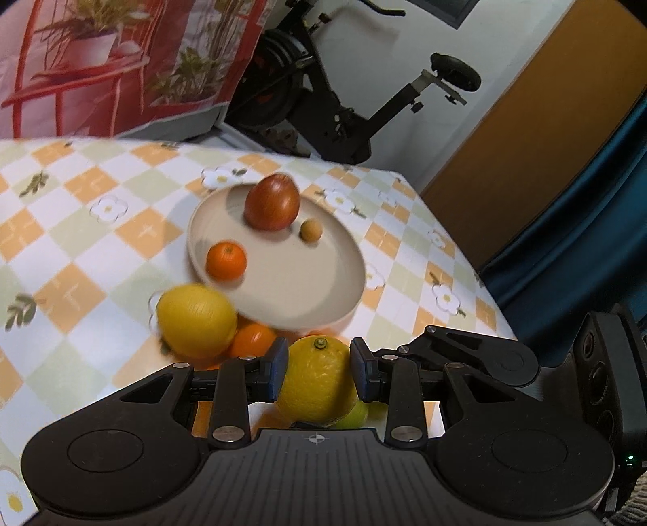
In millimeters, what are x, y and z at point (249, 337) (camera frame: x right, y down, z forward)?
(-52, 48, 225)

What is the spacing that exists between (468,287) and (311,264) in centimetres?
30.5

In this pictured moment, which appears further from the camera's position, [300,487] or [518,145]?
[518,145]

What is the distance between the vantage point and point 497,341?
0.588 ft

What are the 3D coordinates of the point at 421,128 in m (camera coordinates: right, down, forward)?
(0.491, -0.693, 1.251)

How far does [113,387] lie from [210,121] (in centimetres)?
127.0

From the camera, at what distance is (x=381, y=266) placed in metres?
0.404

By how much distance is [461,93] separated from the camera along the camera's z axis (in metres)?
1.056

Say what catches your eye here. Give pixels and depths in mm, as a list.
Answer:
- round beige plate [283, 291]: 304 mm
- yellow lemon [318, 384]: 148 mm
- table [81, 251]: 223 mm

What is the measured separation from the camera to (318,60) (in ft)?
3.308

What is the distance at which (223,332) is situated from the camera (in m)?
0.206

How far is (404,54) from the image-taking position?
1059mm

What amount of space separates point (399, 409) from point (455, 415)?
18 millimetres

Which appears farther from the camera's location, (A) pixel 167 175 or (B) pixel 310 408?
(A) pixel 167 175

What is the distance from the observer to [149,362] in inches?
8.07

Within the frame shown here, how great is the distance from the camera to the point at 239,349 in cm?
22.1

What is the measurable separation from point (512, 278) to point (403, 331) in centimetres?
71.0

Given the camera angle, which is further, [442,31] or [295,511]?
[442,31]
